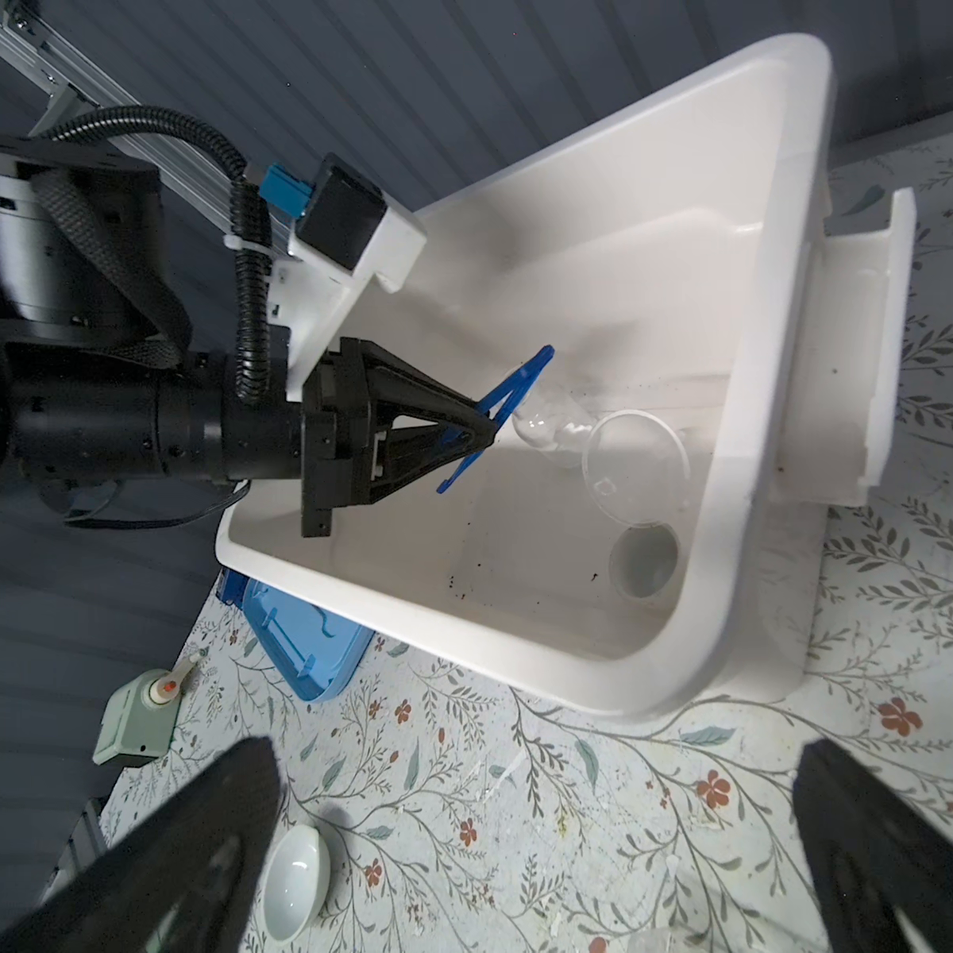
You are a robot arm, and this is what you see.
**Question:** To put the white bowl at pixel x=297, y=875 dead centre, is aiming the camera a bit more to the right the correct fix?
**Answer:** No.

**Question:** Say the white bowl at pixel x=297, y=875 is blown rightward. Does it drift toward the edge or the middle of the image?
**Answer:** The middle.

